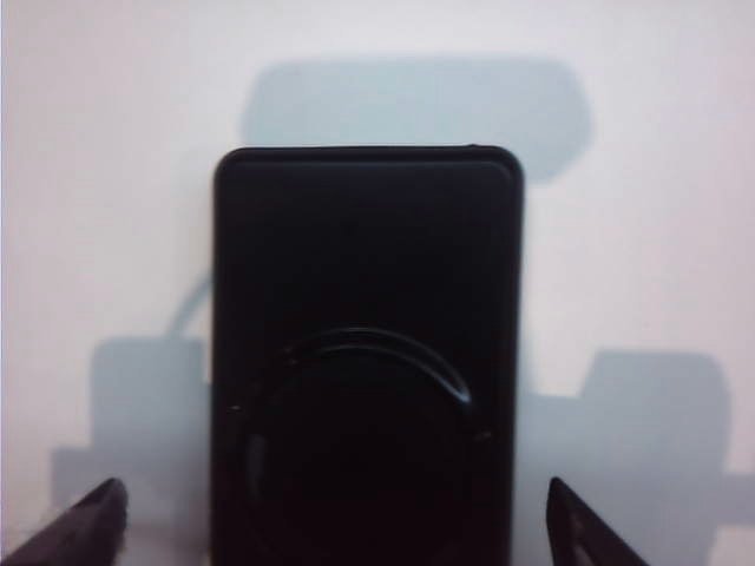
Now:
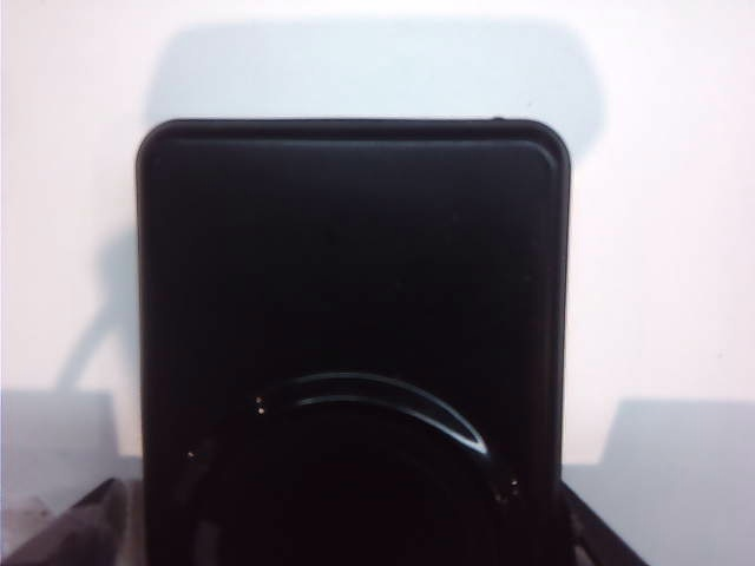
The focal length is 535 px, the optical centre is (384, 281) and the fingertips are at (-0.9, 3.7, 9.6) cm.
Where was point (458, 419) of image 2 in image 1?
[442, 364]
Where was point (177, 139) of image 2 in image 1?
[242, 163]
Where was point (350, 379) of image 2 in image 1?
[362, 332]
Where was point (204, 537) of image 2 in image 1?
[254, 446]
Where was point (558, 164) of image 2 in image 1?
[513, 178]
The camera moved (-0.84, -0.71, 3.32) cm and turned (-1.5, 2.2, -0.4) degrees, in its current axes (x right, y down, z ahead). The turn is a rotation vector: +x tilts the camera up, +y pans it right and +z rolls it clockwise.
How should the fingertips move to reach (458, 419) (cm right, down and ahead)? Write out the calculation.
In image 1: (442, 364)
Lens distortion: small
With the camera's turn undone = (442, 364) rotated by (1.5, -2.2, 0.4) degrees = (421, 350)
Disparity in y = 350 - 419 = -69 px
Pixels from centre = 350 - 281 = 69 px
Depth = (focal length * move down - pixels from centre * move ahead) / disparity = (535 * (-0.71) - 69 * 3.32) / (-69) = (-379.85 - 229.08) / (-69) = -608.93 / (-69) = 8.8 cm
Right of the camera = (x - centre x) * depth / focal length = (458 - 384) * 8.8 / 535 = 1.2 cm
Down from the camera = (y - centre y) * depth / focal length = (419 - 281) * 8.8 / 535 = 2.3 cm
Offset = (right, down, depth) - fingertips = (1.2, 2.3, 8.8) - (-0.9, 3.7, 9.6) = (2.1, -1.4, -0.8) cm
Would closing now pinch that exact spot? maybe
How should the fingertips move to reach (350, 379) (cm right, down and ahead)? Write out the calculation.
In image 1: (362, 332)
Lens distortion: small
With the camera's turn undone = (362, 332) rotated by (1.5, -2.2, 0.4) degrees = (341, 318)
Disparity in y = 318 - 379 = -61 px
Pixels from centre = 318 - 281 = 37 px
Depth = (focal length * move down - pixels from centre * move ahead) / disparity = (535 * (-0.71) - 37 * 3.32) / (-61) = (-379.85 - 122.84) / (-61) = -502.69 / (-61) = 8.2 cm
Right of the camera = (x - centre x) * depth / focal length = (350 - 384) * 8.2 / 535 = -0.5 cm
Down from the camera = (y - centre y) * depth / focal length = (379 - 281) * 8.2 / 535 = 1.5 cm
Offset = (right, down, depth) - fingertips = (-0.5, 1.5, 8.2) - (-0.9, 3.7, 9.6) = (0.4, -2.2, -1.4) cm
Would closing now pinch that exact spot? no
